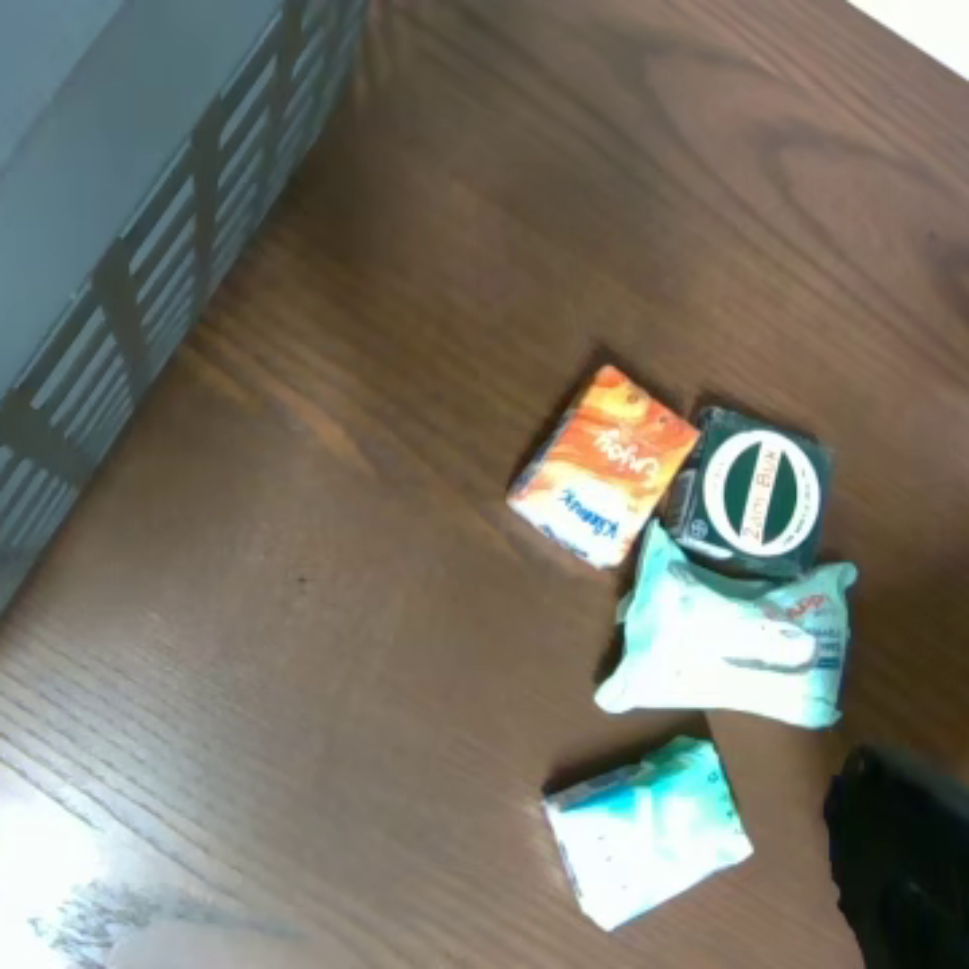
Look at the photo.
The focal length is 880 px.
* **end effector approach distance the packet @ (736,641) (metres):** 0.229
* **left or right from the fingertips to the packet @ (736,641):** right
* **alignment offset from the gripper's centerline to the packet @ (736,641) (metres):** right by 0.141, down by 0.147
